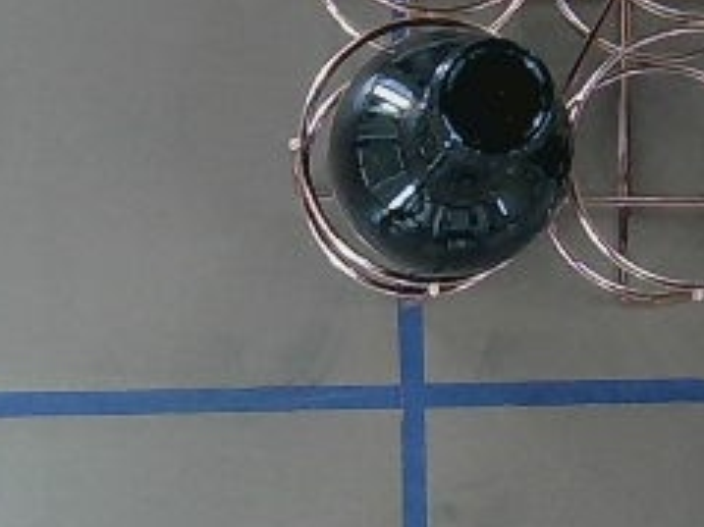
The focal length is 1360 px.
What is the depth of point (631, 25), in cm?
55.3
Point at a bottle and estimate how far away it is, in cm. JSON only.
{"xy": [487, 131], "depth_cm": 29.9}
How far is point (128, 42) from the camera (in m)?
0.551
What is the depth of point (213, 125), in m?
0.551
